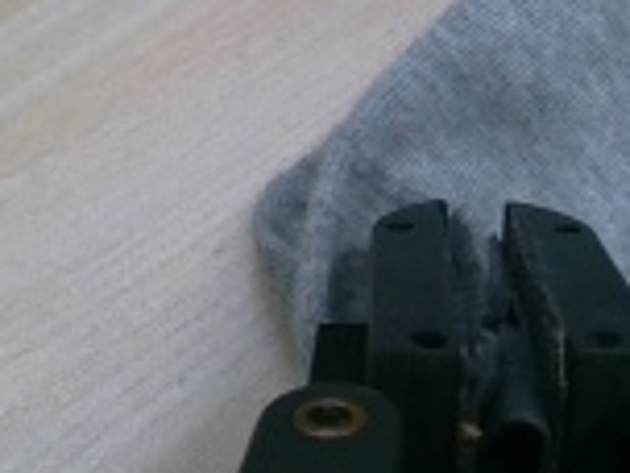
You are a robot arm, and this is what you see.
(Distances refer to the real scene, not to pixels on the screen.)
> Distance of the point at 213,462 relative to the point at 516,321? Don't use digits.
four centimetres
> Estimate the camera's range to the point at 553,462. Don't use digits.
seven centimetres
> Please verify whether the lens is less than 10 centimetres from the point at 64,363.
no
> Which is nearer to us in this shot, the point at 516,321 or the point at 184,22?
the point at 516,321
> In terms of depth, which comes first from the camera: the point at 350,192 or the point at 404,304?
the point at 404,304
> How far is the point at 553,462 located from the point at 404,304? Don't use digits.
two centimetres
> What is the distance between the camera and the point at 213,462? Don't use digits.
eleven centimetres
> Based on this photo, what's the distance between the point at 184,22 and the point at 350,192? Don't use digits.
five centimetres
